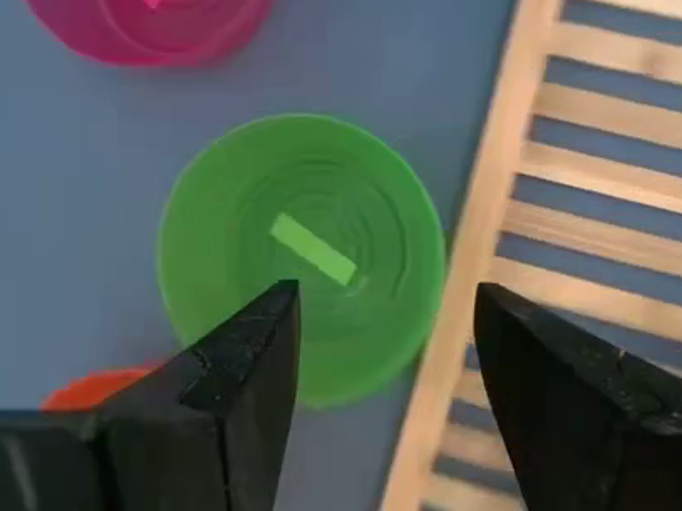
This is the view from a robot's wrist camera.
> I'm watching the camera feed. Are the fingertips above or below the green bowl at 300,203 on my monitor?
below
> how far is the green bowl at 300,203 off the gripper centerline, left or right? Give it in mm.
27 millimetres to the left
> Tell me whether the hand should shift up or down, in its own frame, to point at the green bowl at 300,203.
down
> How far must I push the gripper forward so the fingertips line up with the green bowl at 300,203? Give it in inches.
5.6 inches
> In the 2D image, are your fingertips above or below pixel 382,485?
above
